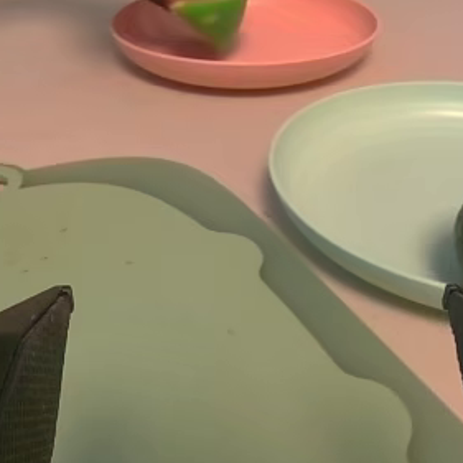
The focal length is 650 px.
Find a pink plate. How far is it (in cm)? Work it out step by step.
Location: (303, 32)
Opposite edges: (114, 35), (376, 35)
Span in the image = 376 − 114 = 262 px
Physical span ≈ 17.2 cm
Depth = focal length × physical span / span in the image = 650 × 17.2 / 262 = 42.7 cm
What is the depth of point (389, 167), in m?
0.31
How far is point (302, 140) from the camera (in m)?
0.32
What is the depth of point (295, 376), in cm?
21.3
